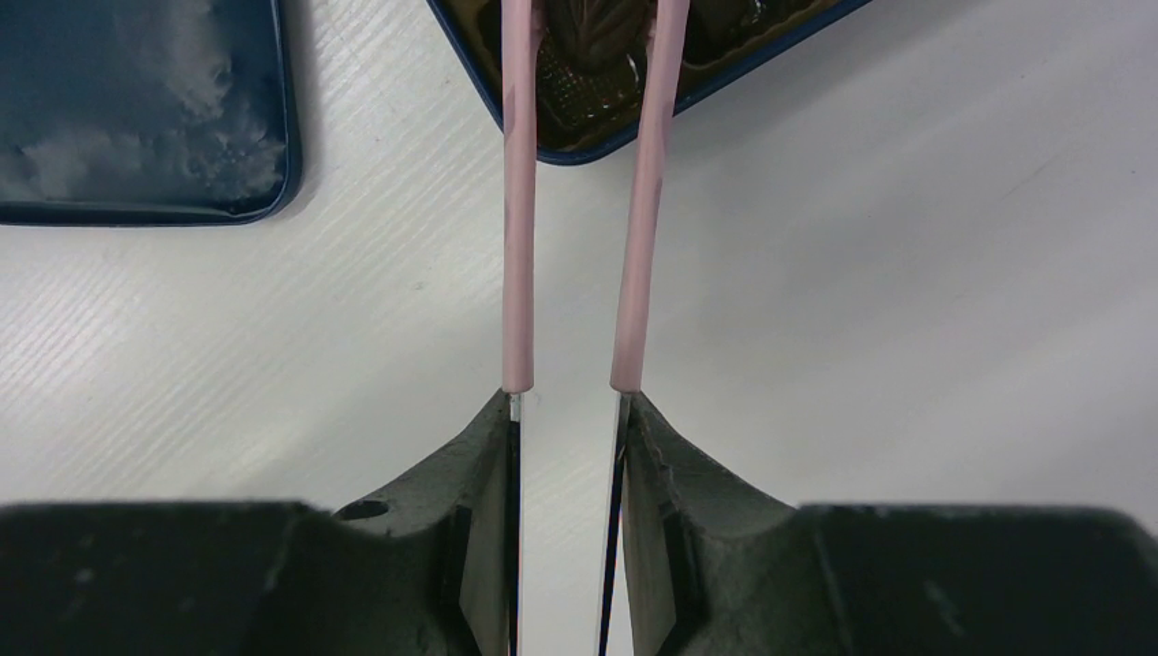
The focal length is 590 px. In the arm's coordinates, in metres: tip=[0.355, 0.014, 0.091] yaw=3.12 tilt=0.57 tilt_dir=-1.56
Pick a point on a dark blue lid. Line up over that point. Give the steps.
Dark blue lid: pixel (150, 116)
Spot straight below the gripper: (576, 306)
Offset right in the image ≈ -0.153 m
Offset up in the image ≈ 0.070 m
Image right, in the arm's axes = (cos(yaw), sin(yaw)) = (cos(3.12), sin(3.12)) = (-1.000, 0.022)
Image up, in the arm's axes = (-sin(yaw), cos(yaw)) = (-0.022, -1.000)
Move = offset right × image right + offset up × image up = -0.153 × (-1.000, 0.022) + 0.070 × (-0.022, -1.000) = (0.151, -0.073) m
Target = tip + move = (0.355, 0.014) + (0.151, -0.073) = (0.506, -0.059) m
Length of the move = √(0.151² + (-0.073)²) = 0.168 m
Lined up already (within 0.02 m)? 0.168 ≥ 0.02, so no
